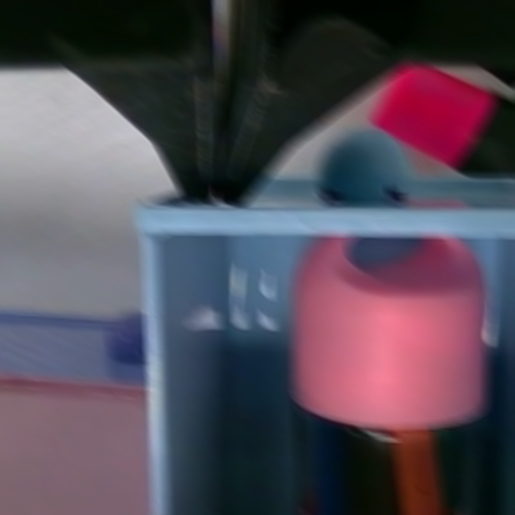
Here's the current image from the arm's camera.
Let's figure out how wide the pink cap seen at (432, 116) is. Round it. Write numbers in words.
Three centimetres.
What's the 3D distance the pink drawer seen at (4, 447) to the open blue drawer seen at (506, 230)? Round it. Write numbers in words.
Twelve centimetres.
